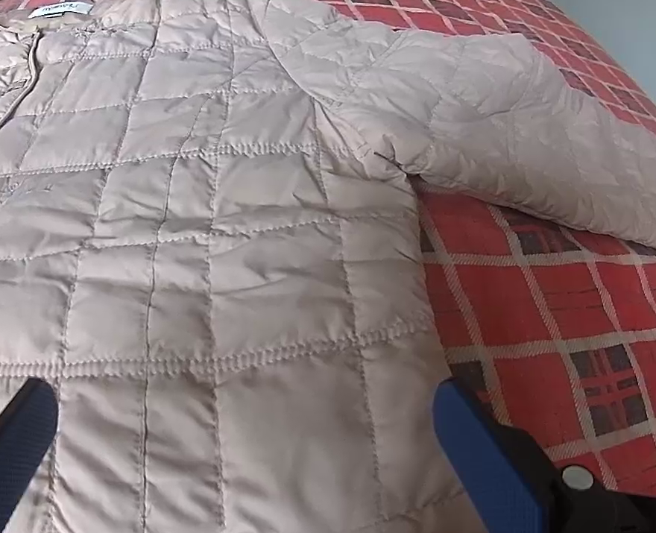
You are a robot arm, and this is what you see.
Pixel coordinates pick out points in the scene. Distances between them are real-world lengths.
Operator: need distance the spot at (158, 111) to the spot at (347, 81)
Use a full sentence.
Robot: The distance from the spot at (158, 111) to the spot at (347, 81) is 11.1 centimetres.
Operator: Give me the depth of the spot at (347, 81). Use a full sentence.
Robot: Measured from the camera, the spot at (347, 81) is 25.5 centimetres away.
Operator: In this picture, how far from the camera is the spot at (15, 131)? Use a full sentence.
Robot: From where the picture was taken, the spot at (15, 131) is about 20.3 centimetres away.
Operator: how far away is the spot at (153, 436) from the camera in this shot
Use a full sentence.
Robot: In this image, the depth of the spot at (153, 436) is roughly 12.6 centimetres.
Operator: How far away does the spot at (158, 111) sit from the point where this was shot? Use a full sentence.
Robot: The camera sees the spot at (158, 111) at a depth of 22.4 centimetres.
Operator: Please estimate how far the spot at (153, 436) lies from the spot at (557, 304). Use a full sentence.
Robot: In the real scene, the spot at (153, 436) and the spot at (557, 304) are separated by 19.0 centimetres, point to point.
